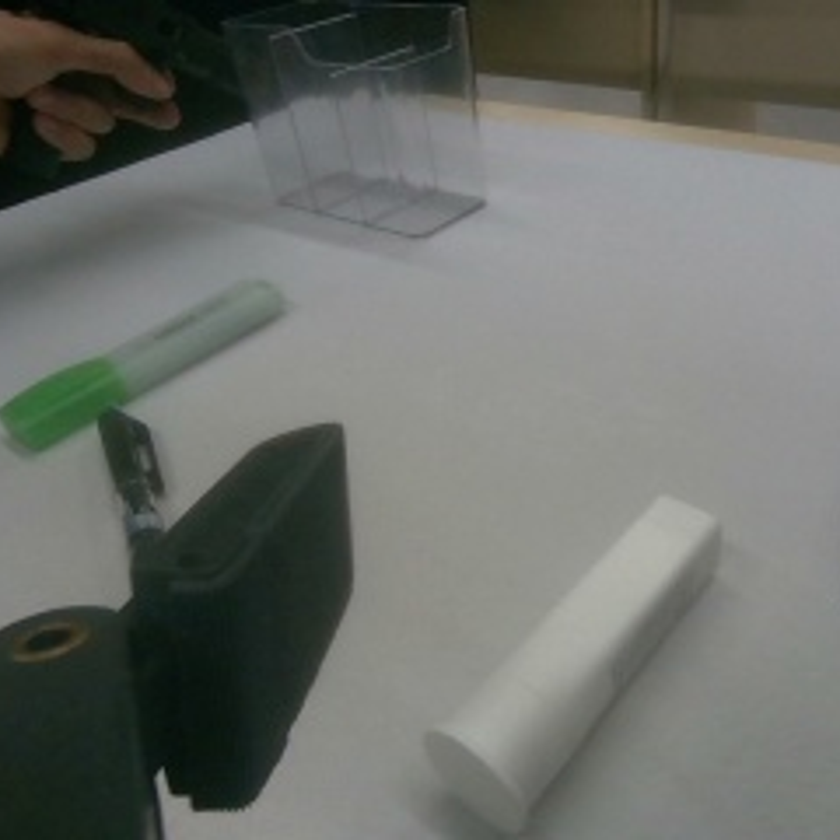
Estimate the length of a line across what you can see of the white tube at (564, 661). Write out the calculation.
Real size ≈ 8.9 cm
Edges: (463, 796), (685, 504)
Size in the image = √((685 − 463)² + (796 − 504)²) = 367 px
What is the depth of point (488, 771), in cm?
14.7
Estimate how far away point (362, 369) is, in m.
0.309
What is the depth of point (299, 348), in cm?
32.5
